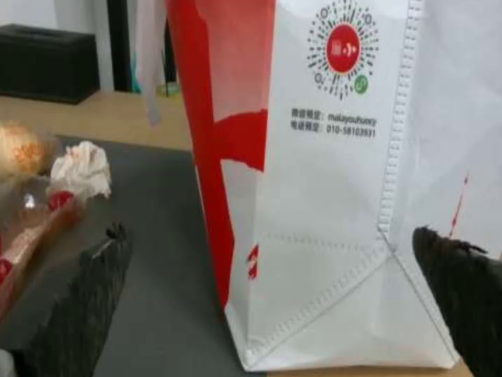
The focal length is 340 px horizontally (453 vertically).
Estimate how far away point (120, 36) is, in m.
0.942
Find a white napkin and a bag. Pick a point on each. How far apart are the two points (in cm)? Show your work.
White napkin: at (81, 172), depth ≈ 47.9 cm
Bag: at (362, 114), depth ≈ 22.4 cm
Difference in the image plane ≈ 31.0 cm
Depth difference = 47.9 − 22.4 = 25.5 cm
Total distance = √(difference in the image plane² + depth difference²) = √(31.0² + 25.5²) = 40.1 cm
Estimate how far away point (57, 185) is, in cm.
44.8
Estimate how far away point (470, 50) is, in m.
0.214
